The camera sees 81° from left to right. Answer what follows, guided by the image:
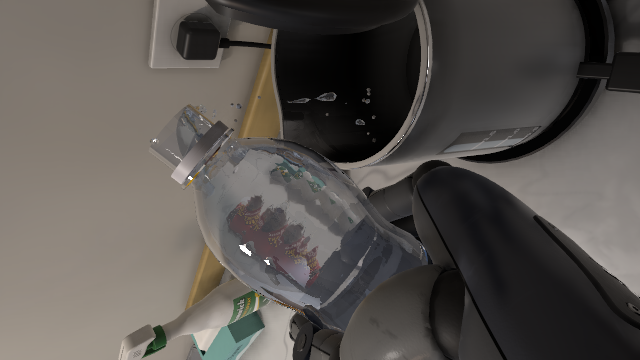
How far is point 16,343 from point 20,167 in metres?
0.407

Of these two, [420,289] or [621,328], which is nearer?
[621,328]

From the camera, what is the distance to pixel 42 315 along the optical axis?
61.6cm

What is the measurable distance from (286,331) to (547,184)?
555 millimetres

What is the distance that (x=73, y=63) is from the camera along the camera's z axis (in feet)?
1.190

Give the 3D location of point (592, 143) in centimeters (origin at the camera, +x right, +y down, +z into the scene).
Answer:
(22.3, -3.0, 30.7)

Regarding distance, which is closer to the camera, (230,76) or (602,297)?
(602,297)

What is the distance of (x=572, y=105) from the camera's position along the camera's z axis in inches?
11.74

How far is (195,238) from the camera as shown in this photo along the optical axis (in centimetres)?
73.0

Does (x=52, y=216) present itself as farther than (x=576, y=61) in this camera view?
Yes

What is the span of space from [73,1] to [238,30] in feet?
0.559

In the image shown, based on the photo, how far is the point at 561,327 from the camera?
69 mm

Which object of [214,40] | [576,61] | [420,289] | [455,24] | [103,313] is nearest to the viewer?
[420,289]

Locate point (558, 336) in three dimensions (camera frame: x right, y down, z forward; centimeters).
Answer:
(4.3, 2.8, 6.8)

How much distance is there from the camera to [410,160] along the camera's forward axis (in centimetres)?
23.2

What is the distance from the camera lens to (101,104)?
41.1 cm

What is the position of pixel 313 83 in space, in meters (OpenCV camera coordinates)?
(-0.005, -0.073, 0.282)

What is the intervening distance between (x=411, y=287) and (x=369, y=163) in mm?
116

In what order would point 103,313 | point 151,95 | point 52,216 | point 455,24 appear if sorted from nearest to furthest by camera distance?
point 455,24 → point 151,95 → point 52,216 → point 103,313

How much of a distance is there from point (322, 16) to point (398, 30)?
276mm

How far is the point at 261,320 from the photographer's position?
0.793 meters

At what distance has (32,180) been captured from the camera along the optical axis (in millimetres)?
427

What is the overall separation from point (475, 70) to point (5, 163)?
1.502 ft
